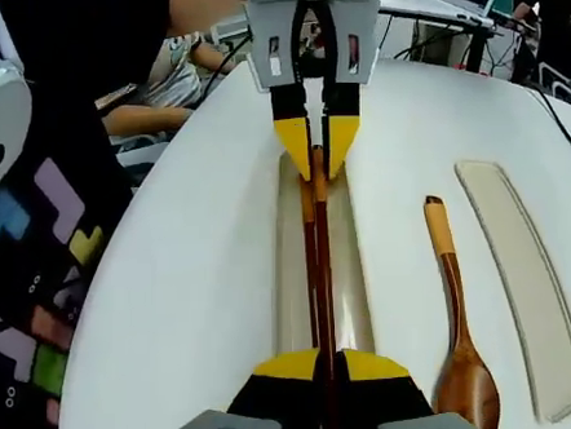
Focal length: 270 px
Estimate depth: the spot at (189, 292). About 6.9in.
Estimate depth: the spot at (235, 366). About 5.5in.
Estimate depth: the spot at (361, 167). About 9.1in.
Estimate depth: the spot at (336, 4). About 5.2in.
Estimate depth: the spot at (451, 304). About 5.5in.
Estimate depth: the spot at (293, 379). About 3.0in.
